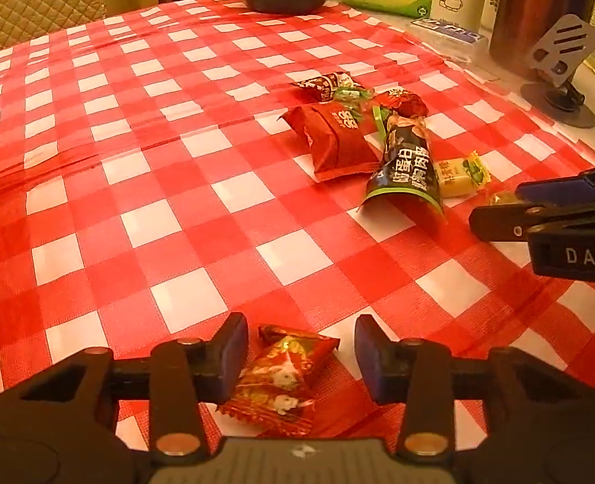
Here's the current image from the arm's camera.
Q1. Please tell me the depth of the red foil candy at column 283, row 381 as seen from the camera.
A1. Looks like 13.6cm.

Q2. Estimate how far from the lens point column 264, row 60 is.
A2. The camera is 37.2cm from point column 264, row 60.

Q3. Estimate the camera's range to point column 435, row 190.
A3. Approximately 21.8cm.

